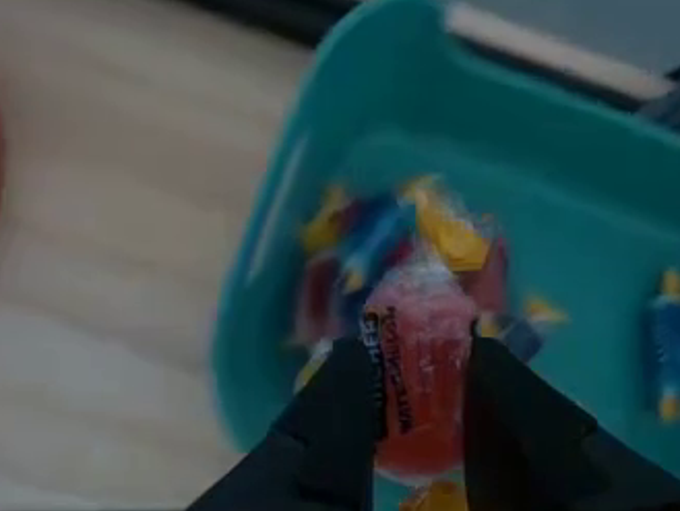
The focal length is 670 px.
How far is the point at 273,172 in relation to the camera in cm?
17.9

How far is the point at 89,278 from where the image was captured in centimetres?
24.9

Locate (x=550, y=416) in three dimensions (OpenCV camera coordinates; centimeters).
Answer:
(2.4, 1.8, 7.5)

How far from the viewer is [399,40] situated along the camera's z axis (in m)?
0.207

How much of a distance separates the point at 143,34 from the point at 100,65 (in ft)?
0.069

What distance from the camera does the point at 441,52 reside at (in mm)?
214

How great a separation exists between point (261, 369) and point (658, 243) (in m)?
0.164

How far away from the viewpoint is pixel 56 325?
0.246m

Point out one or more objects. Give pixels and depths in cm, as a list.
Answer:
- red wrapped candy [410, 348]: 10.2 cm

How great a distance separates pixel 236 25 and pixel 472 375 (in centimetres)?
21.6

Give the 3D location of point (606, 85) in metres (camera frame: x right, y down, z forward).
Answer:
(0.104, -0.066, 0.261)

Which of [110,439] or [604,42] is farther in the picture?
[604,42]

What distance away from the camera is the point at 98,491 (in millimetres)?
240

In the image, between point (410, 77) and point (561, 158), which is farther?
point (561, 158)

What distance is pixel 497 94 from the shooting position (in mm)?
227

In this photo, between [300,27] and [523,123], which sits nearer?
[523,123]

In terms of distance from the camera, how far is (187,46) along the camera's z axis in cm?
26.4
